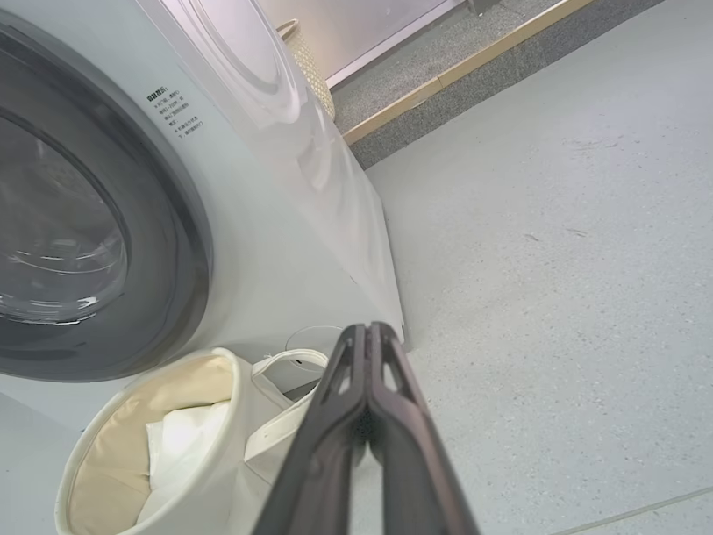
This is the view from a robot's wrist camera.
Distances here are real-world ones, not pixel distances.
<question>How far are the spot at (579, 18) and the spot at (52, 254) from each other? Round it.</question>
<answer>118 cm</answer>
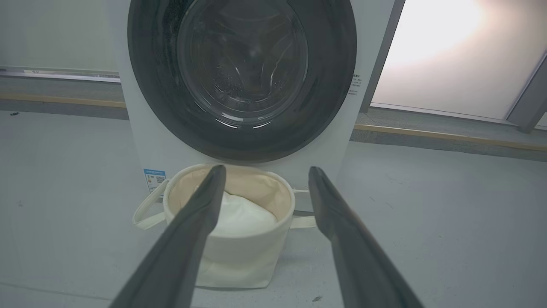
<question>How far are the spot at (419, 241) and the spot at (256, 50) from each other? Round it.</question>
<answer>81 cm</answer>
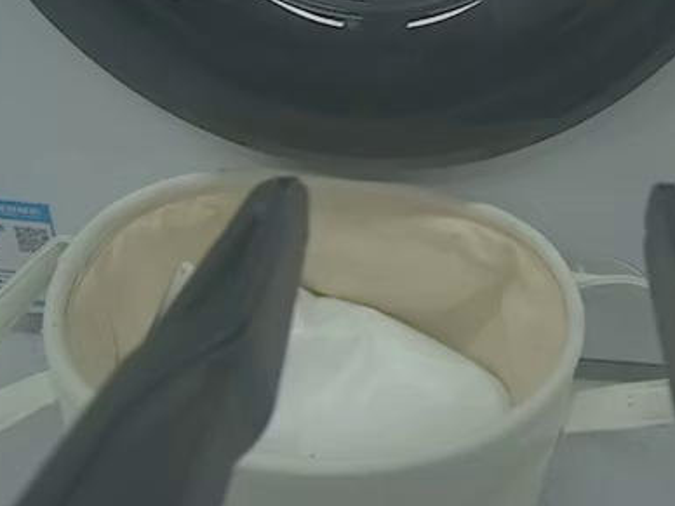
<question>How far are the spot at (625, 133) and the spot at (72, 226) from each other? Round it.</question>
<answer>43 cm</answer>
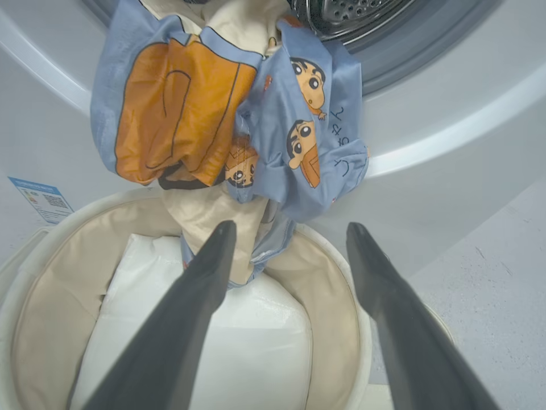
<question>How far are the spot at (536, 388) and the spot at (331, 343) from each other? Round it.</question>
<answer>46 cm</answer>
